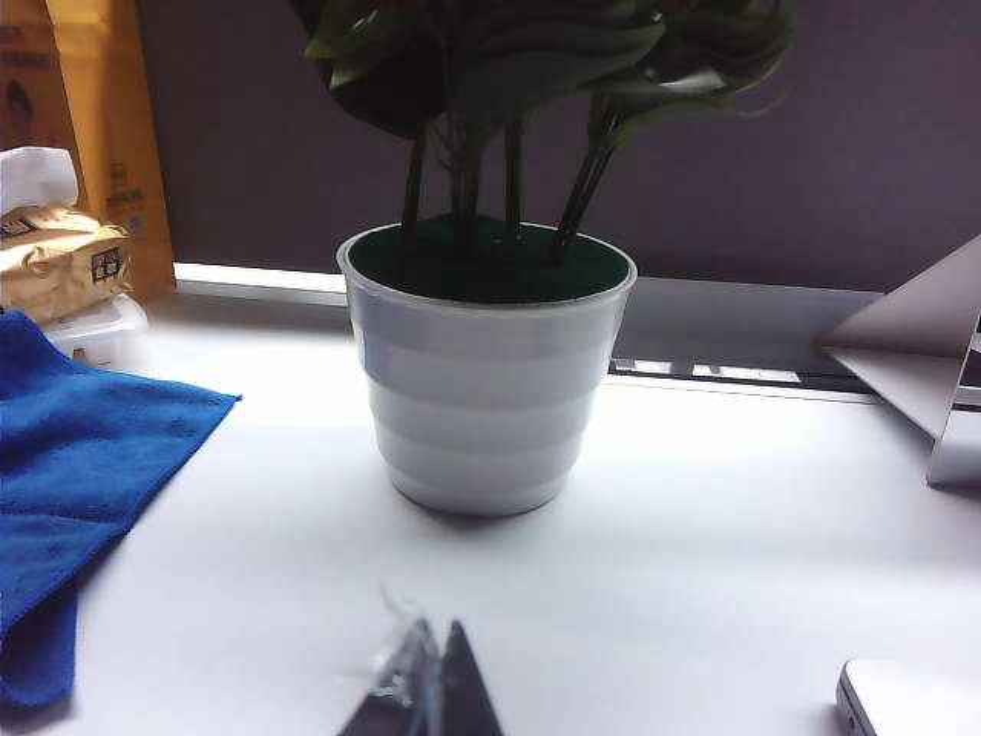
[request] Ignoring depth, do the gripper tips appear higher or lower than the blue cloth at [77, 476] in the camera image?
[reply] Lower
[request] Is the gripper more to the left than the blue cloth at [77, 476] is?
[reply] No
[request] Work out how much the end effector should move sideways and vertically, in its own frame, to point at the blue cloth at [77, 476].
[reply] 9.0 in to the left and 6.3 in down
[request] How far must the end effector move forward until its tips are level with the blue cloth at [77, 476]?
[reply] 9.5 in
